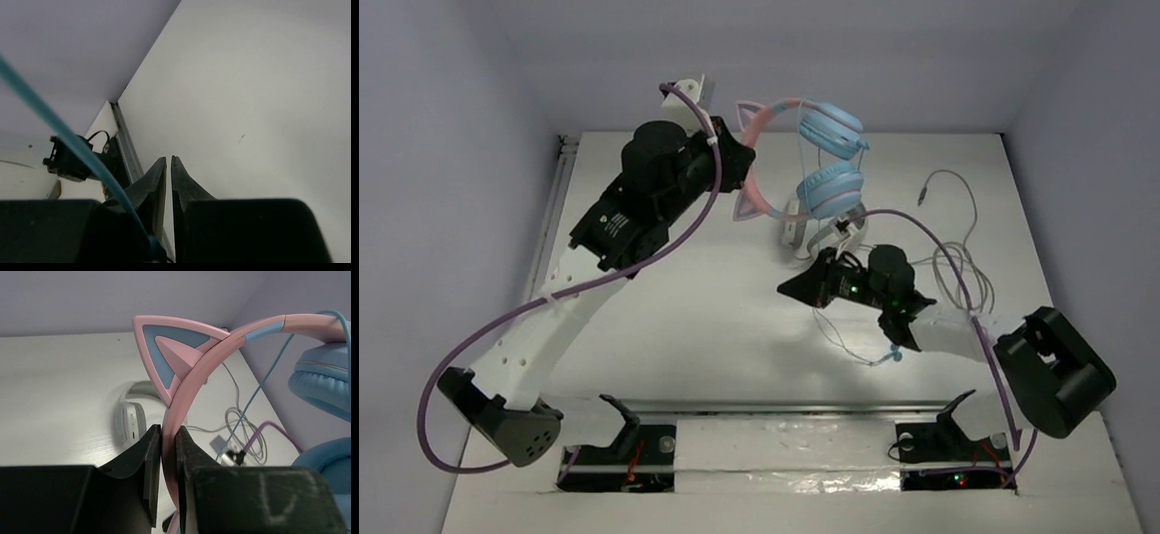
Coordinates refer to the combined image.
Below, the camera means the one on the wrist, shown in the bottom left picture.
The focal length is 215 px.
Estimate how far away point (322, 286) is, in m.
0.609
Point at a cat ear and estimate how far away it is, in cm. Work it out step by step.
Location: (175, 347)
Endpoints: (135, 318), (193, 366)
Apparent span = sqrt((193 - 135)^2 + (366 - 318)^2) = 75 px
Physical span ≈ 3.9 cm
Depth = focal length * physical span / apparent span = 215 * 3.9 / 75 = 11.2 cm
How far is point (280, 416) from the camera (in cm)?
80.6
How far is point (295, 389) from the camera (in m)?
0.144
